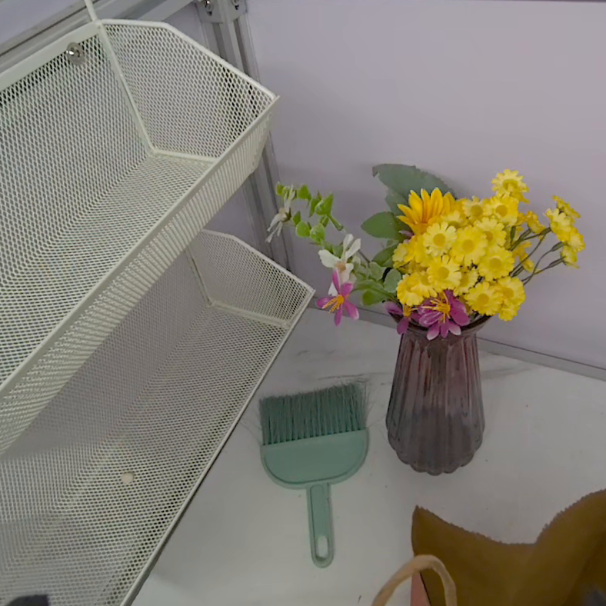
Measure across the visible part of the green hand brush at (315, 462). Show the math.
Actual span ~ 18.8 cm
Edges: (310, 392), (323, 567)
Apparent span = sqrt((323 - 310)**2 + (567 - 392)**2) = 175 px
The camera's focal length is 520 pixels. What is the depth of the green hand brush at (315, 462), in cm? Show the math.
Distance from the camera = focal length * actual span / apparent span = 520 * 18.8 / 175 = 55.9 cm
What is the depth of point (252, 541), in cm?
52.7
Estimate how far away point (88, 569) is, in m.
0.399
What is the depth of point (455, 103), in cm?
49.0
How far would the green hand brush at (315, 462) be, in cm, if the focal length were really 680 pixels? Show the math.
Distance from the camera = focal length * actual span / apparent span = 680 * 18.8 / 175 = 73.1 cm
